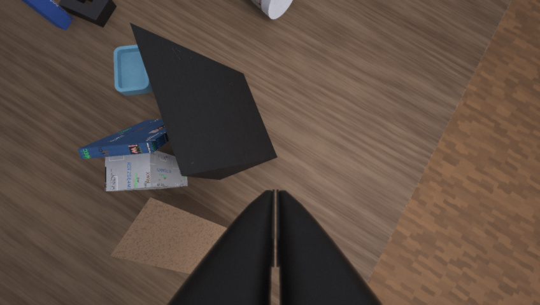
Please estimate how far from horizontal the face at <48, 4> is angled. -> 90°
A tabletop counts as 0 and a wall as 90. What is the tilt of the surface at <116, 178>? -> 0°
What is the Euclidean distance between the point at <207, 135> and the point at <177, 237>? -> 11.9 centimeters
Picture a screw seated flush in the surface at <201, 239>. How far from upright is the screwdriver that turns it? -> 36°
